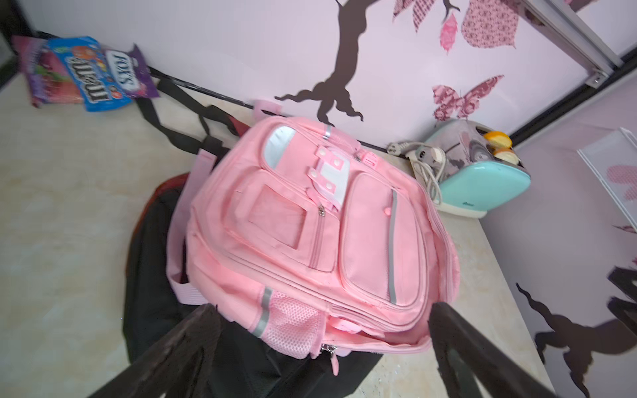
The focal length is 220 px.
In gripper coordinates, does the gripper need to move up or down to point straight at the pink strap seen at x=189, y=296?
down

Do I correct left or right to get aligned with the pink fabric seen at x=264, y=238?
left

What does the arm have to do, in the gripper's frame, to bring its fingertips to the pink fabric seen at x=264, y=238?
left: 7 centimetres / down: 8 centimetres / forward: 15 centimetres

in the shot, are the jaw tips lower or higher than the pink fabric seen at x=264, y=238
lower

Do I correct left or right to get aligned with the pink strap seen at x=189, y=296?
left

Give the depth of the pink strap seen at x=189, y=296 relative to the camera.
about 24 centimetres

